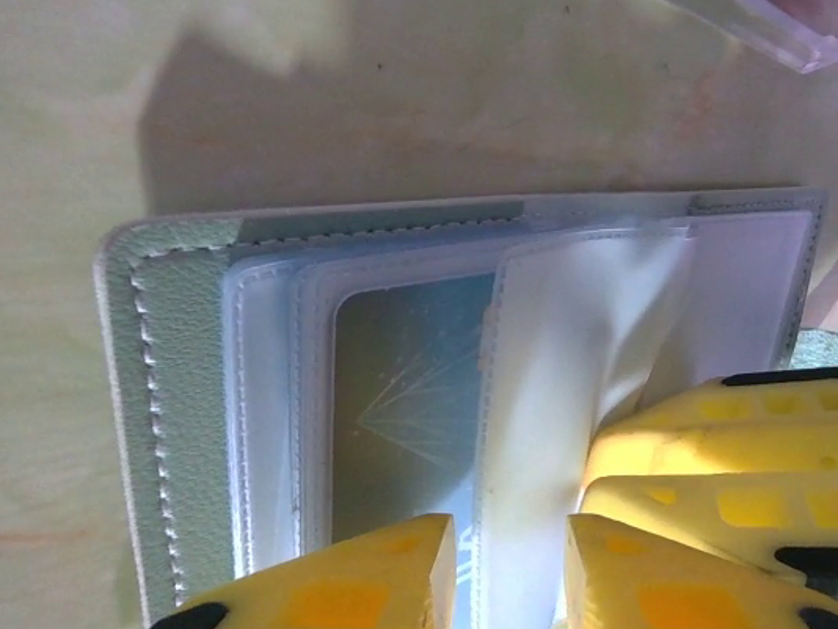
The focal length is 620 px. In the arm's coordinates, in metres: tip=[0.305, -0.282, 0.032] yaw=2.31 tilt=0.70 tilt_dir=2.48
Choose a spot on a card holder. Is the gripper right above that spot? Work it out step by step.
Card holder: pixel (173, 407)
Spot straight below the gripper: (476, 478)
Gap right in the picture ~ -0.039 m
Gap up in the picture ~ 0.024 m
Picture right, in the arm's axes = (cos(yaw), sin(yaw)) = (cos(2.31), sin(2.31)) = (-0.674, 0.739)
Picture up, in the arm's axes = (-sin(yaw), cos(yaw)) = (-0.739, -0.674)
Move = gap right * picture right + gap up * picture up = -0.039 * (-0.674, 0.739) + 0.024 * (-0.739, -0.674) = (0.009, -0.045) m
Goal = tip + move = (0.305, -0.282) + (0.009, -0.045) = (0.314, -0.327) m
Length of the move = sqrt(0.009**2 + (-0.045)**2) = 0.046 m
Lined up (within 0.02 m)? 0.046 >= 0.02, so no
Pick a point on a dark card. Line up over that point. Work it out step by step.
Dark card: pixel (400, 391)
Spot straight below the gripper: (476, 478)
Gap right in the picture ~ -0.012 m
Gap up in the picture ~ 0.020 m
Picture right, in the arm's axes = (cos(yaw), sin(yaw)) = (cos(2.31), sin(2.31)) = (-0.674, 0.739)
Picture up, in the arm's axes = (-sin(yaw), cos(yaw)) = (-0.739, -0.674)
Move = gap right * picture right + gap up * picture up = -0.012 * (-0.674, 0.739) + 0.020 * (-0.739, -0.674) = (-0.007, -0.022) m
Goal = tip + move = (0.305, -0.282) + (-0.007, -0.022) = (0.298, -0.304) m
Length of the move = sqrt((-0.007)**2 + (-0.022)**2) = 0.023 m
Lined up to begin with (within 0.02 m)? 0.023 >= 0.02, so no
